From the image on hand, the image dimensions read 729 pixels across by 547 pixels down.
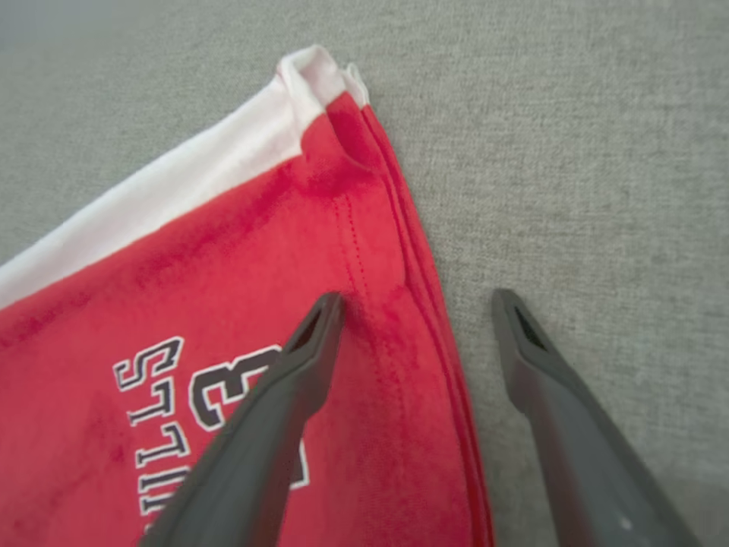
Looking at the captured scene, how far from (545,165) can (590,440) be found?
0.071m

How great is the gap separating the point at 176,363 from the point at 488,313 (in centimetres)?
9.9

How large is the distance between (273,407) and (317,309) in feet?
0.105

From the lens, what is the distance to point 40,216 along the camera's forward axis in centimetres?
19.5

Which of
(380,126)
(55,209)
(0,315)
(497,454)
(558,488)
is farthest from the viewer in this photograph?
(55,209)

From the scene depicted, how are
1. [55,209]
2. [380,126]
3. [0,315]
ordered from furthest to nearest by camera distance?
[55,209] > [0,315] > [380,126]

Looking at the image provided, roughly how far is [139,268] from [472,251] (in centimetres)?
11.7

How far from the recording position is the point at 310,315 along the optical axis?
9.8cm

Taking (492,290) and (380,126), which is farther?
(380,126)

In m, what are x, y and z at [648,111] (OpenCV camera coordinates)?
(0.076, -0.044, 0.092)

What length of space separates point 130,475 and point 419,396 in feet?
0.317

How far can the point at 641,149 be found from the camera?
9.0 centimetres

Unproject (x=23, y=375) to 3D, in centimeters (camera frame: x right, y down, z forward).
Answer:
(-13.3, 4.0, 15.5)

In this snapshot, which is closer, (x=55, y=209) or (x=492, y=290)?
(x=492, y=290)

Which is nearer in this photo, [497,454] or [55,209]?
[497,454]

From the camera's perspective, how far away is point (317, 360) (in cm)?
8.5

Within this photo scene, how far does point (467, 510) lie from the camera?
8.4cm

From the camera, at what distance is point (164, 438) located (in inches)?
4.73

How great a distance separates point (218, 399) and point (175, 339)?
0.028 meters

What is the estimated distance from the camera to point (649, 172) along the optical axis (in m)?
0.088

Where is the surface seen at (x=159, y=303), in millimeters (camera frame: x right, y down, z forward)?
(-71, 10, 138)

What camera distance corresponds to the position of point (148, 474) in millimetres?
120

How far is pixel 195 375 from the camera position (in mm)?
121
